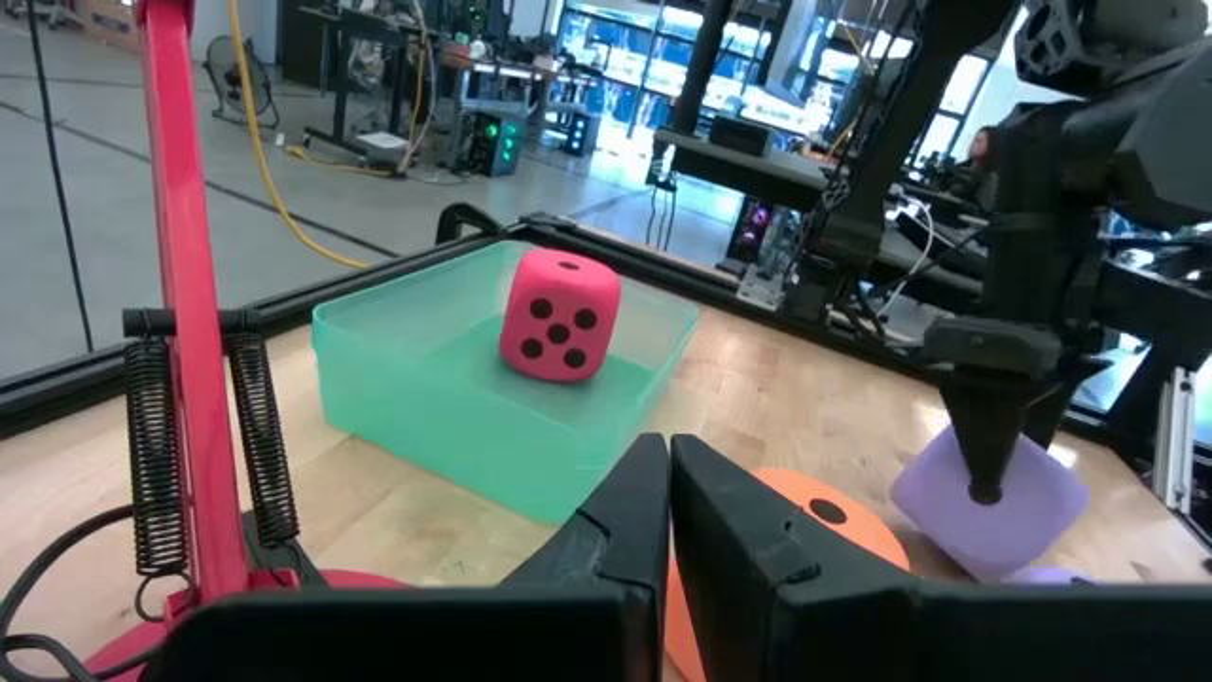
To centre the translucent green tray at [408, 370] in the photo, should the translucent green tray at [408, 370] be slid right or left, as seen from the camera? right
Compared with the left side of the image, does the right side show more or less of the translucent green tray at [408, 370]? less
